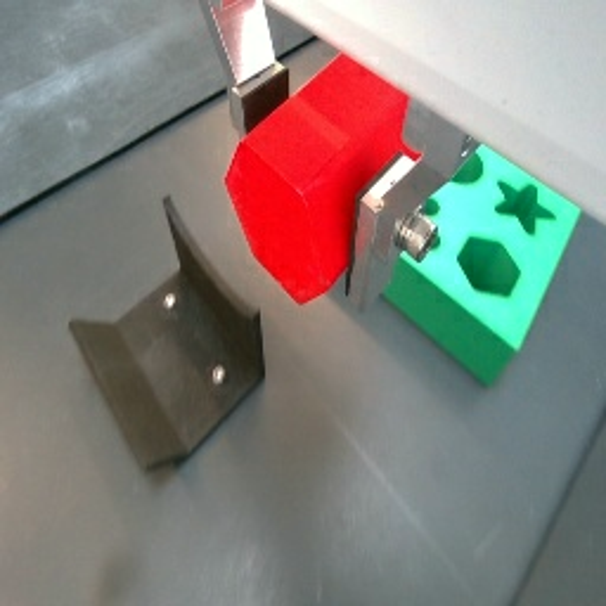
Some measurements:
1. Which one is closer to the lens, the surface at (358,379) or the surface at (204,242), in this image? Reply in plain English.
For the surface at (358,379) versus the surface at (204,242), closer to the camera is the surface at (358,379).
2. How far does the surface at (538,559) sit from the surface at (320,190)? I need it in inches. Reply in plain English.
Taking depth into account, the surface at (320,190) and the surface at (538,559) are 10.4 inches apart.
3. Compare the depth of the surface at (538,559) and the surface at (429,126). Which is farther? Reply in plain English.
Of the surface at (538,559) and the surface at (429,126), the more remote from the camera is the surface at (538,559).
